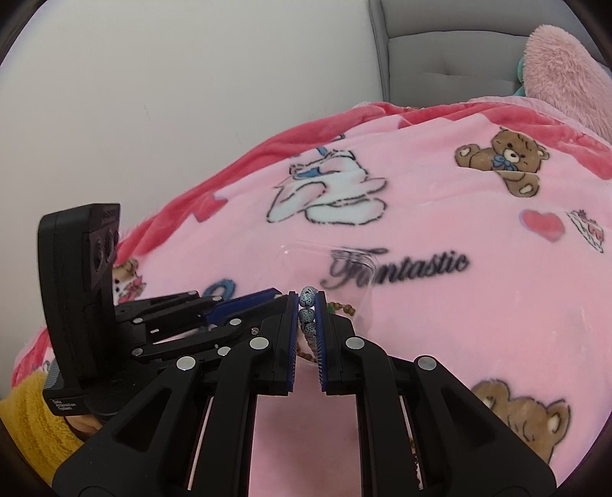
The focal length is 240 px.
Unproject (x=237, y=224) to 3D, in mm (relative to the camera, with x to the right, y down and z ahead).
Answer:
(-114, -29, 391)

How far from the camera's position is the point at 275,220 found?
359 mm

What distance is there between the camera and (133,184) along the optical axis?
0.54 m

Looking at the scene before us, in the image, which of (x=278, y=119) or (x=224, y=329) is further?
(x=278, y=119)

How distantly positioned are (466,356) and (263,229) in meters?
0.31

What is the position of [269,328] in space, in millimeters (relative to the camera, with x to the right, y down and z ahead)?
(-14, 36, 92)

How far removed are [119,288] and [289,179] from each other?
412 millimetres

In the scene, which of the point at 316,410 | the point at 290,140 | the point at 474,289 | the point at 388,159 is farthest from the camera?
the point at 290,140

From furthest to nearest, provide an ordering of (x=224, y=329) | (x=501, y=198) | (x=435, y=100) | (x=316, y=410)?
(x=435, y=100) > (x=501, y=198) > (x=316, y=410) > (x=224, y=329)

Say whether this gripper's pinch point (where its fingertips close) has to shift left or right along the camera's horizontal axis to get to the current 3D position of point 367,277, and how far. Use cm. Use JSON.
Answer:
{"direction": "right", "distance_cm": 6.6}

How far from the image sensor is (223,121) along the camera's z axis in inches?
24.32

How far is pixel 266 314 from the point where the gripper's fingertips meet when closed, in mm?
31

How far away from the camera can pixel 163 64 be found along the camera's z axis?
43.1 cm

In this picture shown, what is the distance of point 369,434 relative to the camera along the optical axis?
4.3cm

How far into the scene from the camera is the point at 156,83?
0.45 meters

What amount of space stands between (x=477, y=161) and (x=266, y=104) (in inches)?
24.78

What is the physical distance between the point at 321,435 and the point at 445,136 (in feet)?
1.76

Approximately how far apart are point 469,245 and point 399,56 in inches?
37.82

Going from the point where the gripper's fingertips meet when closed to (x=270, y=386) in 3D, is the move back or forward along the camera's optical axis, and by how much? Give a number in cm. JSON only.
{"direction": "back", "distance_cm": 6.2}

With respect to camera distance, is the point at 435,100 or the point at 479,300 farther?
the point at 435,100

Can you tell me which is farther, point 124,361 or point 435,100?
point 435,100

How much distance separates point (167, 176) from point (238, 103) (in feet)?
1.01

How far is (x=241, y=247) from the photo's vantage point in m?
0.34

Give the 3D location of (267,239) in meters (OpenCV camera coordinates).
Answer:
(-0.053, -0.002, 0.329)

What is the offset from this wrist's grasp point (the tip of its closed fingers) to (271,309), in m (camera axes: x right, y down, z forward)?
(-0.023, 0.008, 0.019)

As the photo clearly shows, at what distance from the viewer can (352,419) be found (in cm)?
14.6

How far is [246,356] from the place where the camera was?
0.07m
